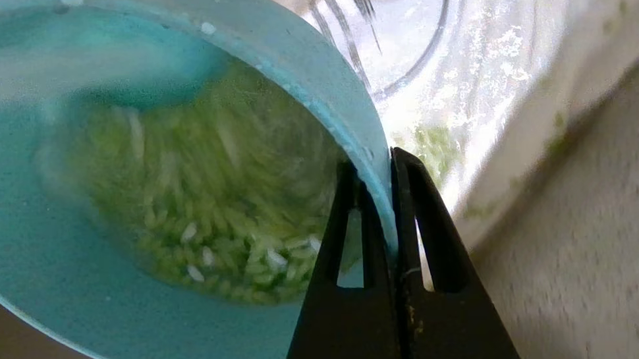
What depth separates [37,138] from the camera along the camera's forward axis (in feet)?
0.487

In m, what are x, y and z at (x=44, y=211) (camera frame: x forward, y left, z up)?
(0.157, 0.099, -0.012)

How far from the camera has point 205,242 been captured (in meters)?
0.173

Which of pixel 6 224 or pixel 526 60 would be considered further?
pixel 526 60

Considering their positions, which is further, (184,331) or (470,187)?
(470,187)

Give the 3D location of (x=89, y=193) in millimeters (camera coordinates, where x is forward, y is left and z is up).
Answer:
(166, 88, -5)

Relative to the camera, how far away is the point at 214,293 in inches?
7.02

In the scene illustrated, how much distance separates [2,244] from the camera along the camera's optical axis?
14.6 centimetres

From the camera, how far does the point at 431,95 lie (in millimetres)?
321

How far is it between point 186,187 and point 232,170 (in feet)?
0.070

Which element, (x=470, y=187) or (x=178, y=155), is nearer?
(x=178, y=155)

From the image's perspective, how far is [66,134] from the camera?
0.508ft

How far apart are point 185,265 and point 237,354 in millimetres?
42

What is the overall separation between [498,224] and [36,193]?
322 millimetres

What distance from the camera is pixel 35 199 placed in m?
0.154

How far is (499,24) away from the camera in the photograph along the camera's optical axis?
29.0 cm

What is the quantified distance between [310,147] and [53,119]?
0.089 meters

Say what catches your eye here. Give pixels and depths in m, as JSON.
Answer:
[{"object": "teal bowl", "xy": [52, 284], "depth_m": 0.156}]
